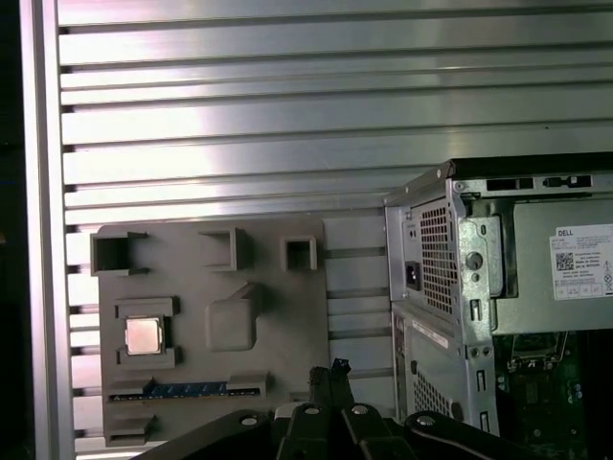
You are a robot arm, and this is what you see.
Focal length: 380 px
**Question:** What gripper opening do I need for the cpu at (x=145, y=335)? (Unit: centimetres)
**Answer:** Maybe 3.5 centimetres.

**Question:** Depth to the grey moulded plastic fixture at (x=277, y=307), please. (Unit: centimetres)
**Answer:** Roughly 36.8 centimetres.

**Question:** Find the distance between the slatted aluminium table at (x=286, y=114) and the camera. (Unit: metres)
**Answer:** Looks like 0.380 metres.

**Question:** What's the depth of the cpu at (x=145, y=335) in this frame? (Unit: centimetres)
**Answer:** The depth is 35.0 centimetres.

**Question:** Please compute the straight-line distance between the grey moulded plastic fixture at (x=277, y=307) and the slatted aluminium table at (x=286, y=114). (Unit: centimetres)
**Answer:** That's roughly 19.1 centimetres.

